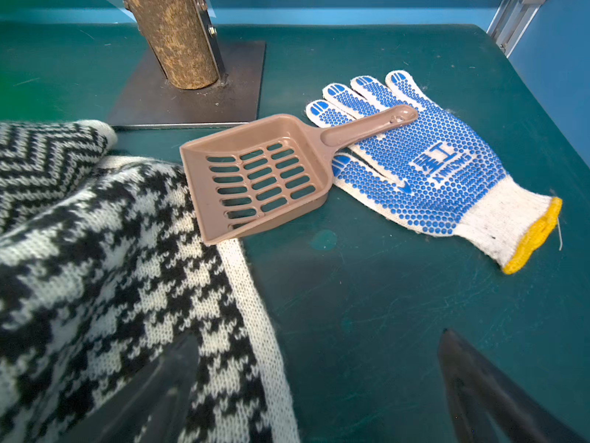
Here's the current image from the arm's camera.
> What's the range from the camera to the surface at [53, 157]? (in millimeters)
About 196 millimeters.
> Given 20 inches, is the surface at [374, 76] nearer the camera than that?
Yes.
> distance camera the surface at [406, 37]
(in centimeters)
About 33.1 centimeters.
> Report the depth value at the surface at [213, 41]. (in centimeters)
About 25.5 centimeters.
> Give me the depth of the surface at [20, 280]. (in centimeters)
About 11.9 centimeters.
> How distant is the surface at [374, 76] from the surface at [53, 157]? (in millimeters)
About 316 millimeters.
